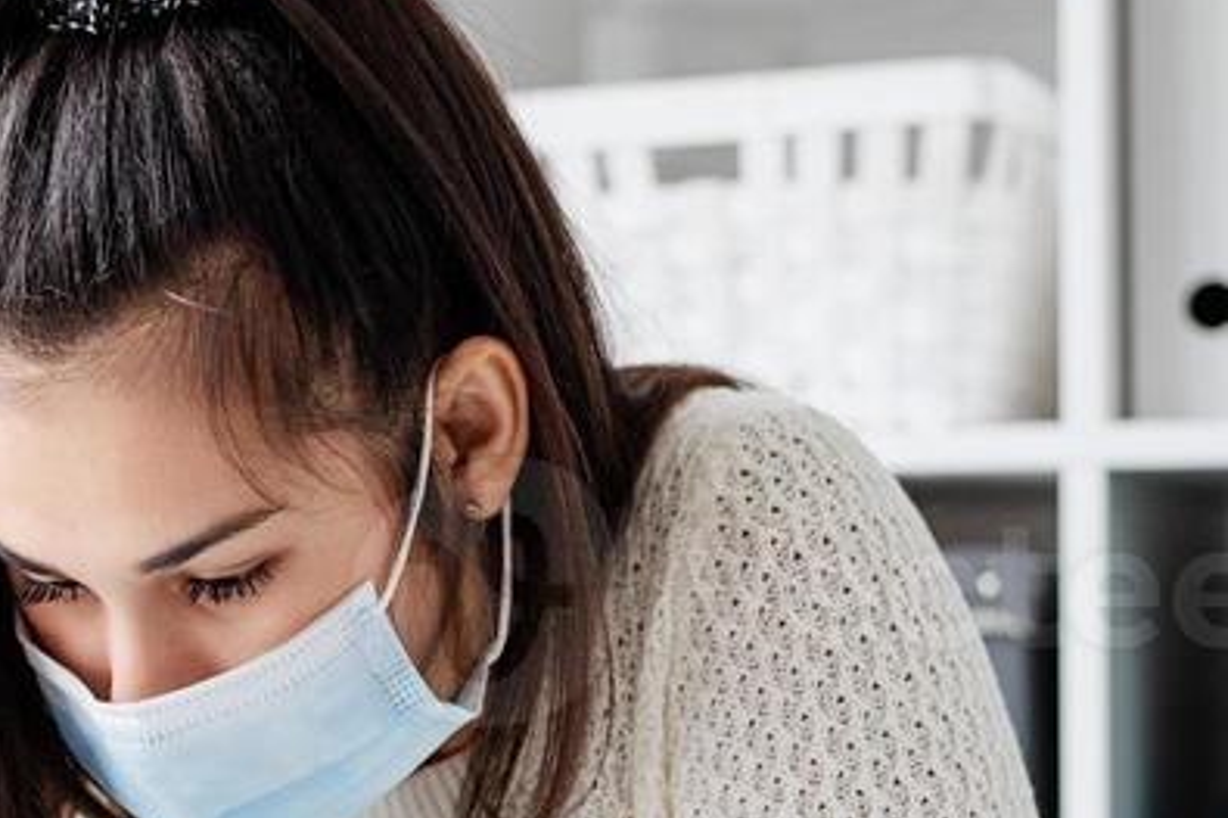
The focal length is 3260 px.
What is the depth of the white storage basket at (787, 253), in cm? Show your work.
Edge pixels: (522, 124), (1056, 124)
Physical size ≈ 32.3 cm
Apparent size = 1056 - 522 = 534 px
Distance from the camera = focal length * physical size / apparent size = 3260 * 32.3 / 534 = 197.2 cm
